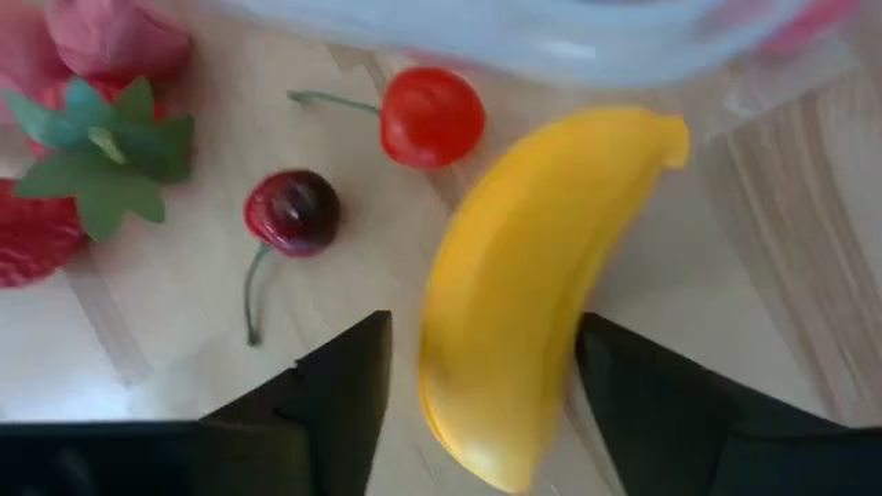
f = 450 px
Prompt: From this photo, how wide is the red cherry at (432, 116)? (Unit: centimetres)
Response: roughly 2.5 centimetres

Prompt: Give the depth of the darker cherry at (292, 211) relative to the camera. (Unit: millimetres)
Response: That's 109 millimetres.

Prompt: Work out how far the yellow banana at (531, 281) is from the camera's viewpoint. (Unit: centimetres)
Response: It's about 8.8 centimetres away.

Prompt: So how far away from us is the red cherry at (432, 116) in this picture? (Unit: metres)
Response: About 0.102 metres from the camera.

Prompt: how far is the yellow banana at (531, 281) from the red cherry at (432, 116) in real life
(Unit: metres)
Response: That's roughly 0.044 metres.

